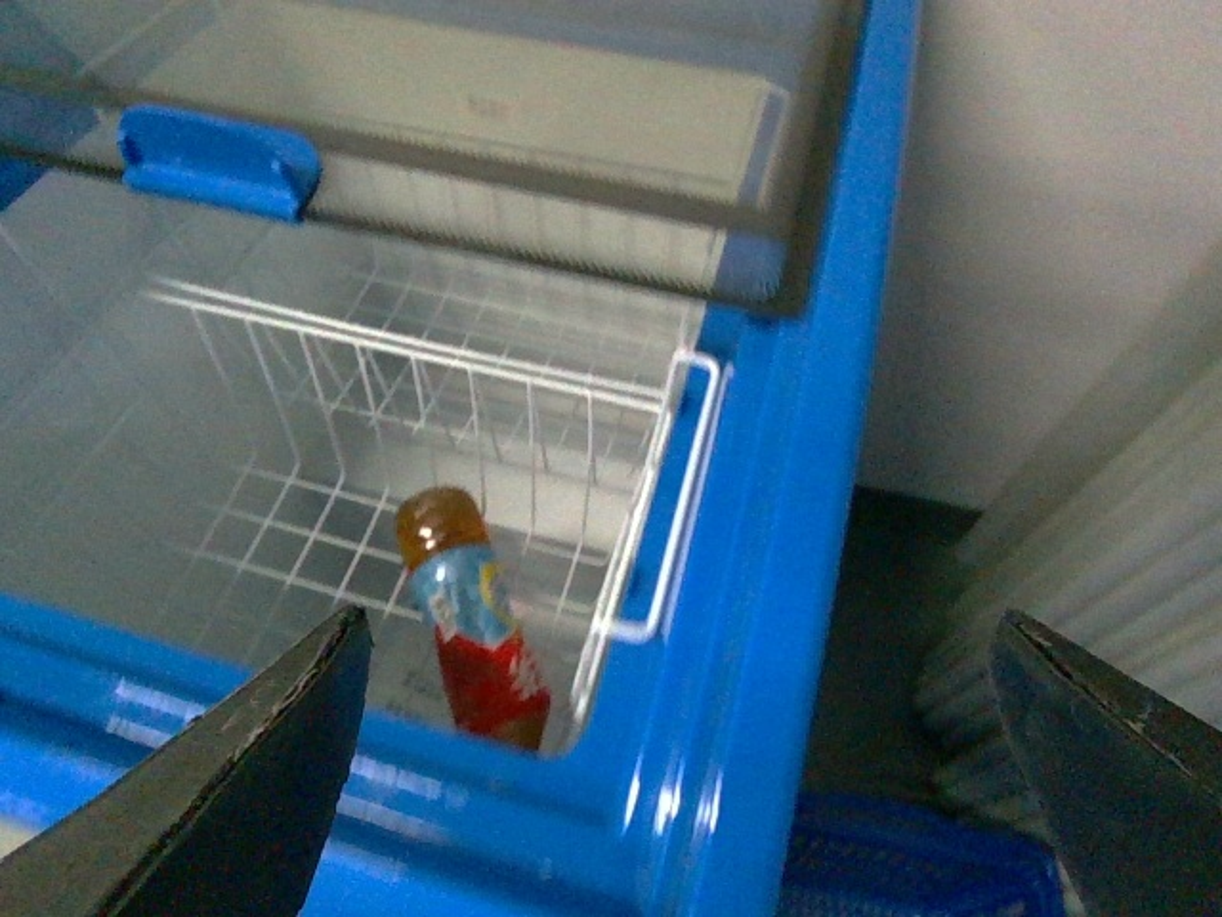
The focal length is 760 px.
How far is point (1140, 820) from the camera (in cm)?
7.6
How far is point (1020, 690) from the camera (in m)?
0.095
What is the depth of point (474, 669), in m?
0.460
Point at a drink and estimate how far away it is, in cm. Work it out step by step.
Location: (468, 621)
Edge pixels: (434, 638), (509, 609)
Size in the image = √((509 − 434)² + (638 − 609)²) = 80 px
Real size ≈ 5.0 cm
Depth = focal length × real size / size in the image = 760 × 5.0 / 80 = 47.5 cm
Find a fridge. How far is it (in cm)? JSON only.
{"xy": [812, 478], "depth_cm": 26.5}
